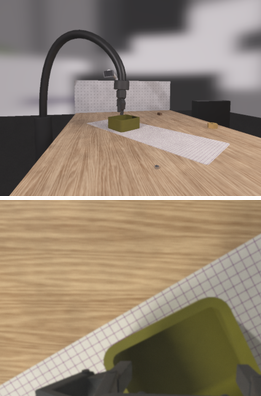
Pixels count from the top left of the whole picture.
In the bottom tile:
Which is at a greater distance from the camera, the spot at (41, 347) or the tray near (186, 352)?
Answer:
The spot at (41, 347).
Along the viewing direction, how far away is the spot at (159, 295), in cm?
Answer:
22.9 centimetres.
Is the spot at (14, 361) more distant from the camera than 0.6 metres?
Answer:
No.
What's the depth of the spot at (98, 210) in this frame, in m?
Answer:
0.246 metres.
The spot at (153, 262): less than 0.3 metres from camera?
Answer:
Yes.
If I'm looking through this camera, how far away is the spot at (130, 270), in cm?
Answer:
23.8 centimetres.
